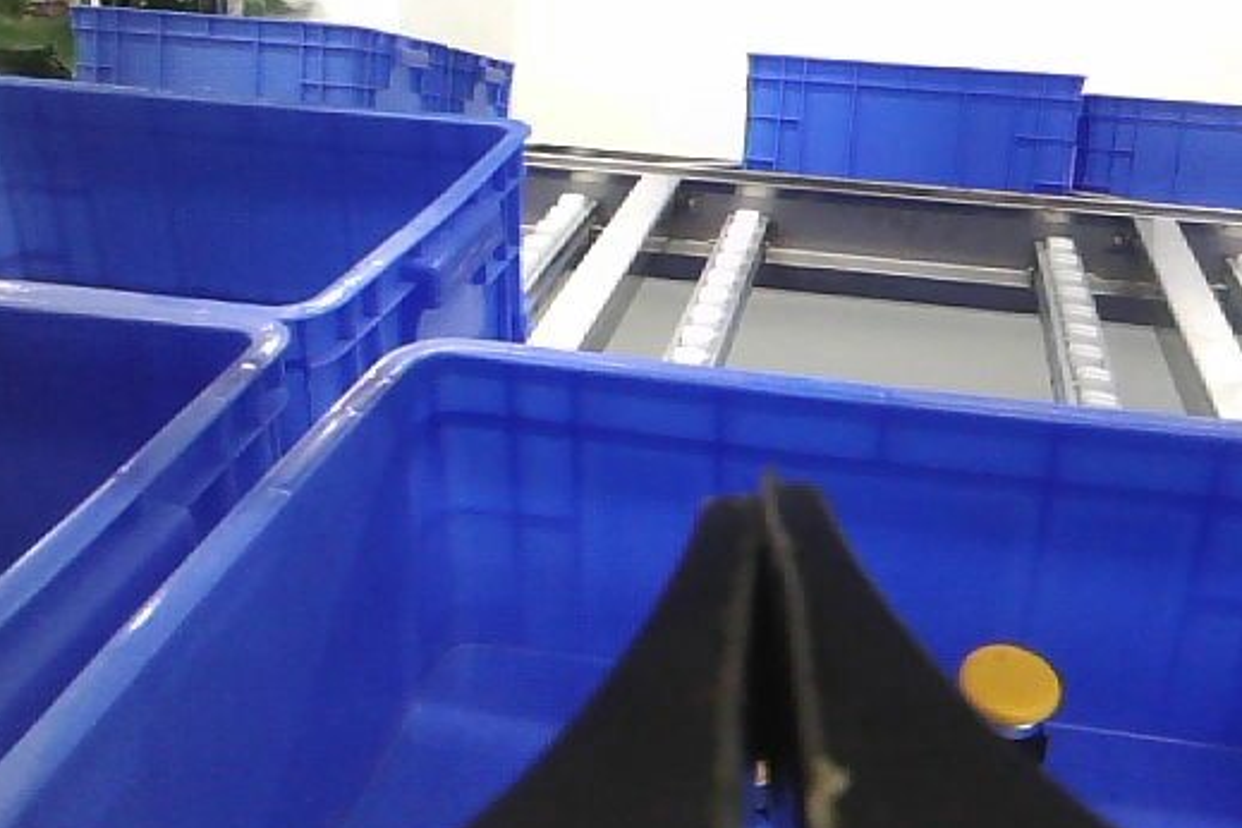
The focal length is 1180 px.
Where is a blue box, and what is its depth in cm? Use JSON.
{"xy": [833, 118], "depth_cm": 151.0}
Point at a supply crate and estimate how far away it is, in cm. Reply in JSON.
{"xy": [360, 230], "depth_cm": 86.9}
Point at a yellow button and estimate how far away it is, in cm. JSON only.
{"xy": [1011, 680], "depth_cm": 45.5}
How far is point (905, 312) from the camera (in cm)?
111.9
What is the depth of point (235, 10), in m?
2.13
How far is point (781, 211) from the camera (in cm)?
117.9
